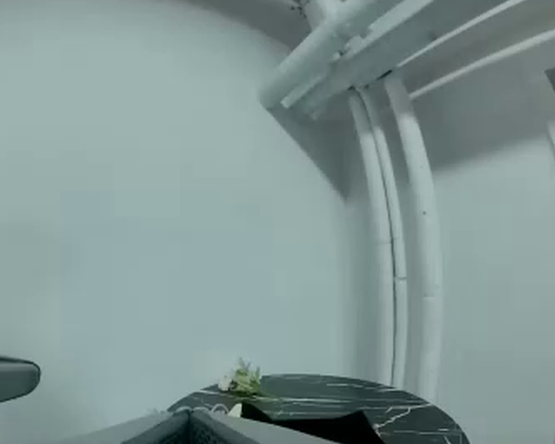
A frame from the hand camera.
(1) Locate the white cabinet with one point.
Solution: There isn't a white cabinet in this view.
(2) Find the table and give the pixel.
Solution: (395, 413)
